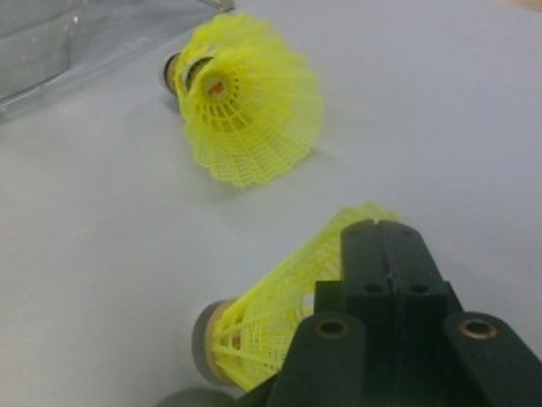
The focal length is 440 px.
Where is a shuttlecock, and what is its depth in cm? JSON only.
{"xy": [243, 84], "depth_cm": 22.8}
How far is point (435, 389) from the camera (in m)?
0.080
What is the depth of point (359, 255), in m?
0.098
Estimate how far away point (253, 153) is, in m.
0.219
